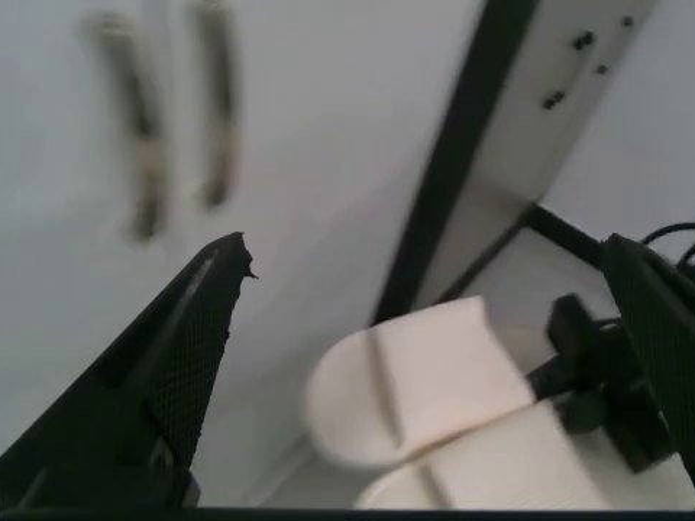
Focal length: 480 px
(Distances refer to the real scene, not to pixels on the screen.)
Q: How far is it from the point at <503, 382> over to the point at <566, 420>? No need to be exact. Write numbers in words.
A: Five centimetres
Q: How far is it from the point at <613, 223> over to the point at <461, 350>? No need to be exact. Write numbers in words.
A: One hundred thirty centimetres
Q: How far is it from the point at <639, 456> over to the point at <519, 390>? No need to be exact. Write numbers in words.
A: Eight centimetres
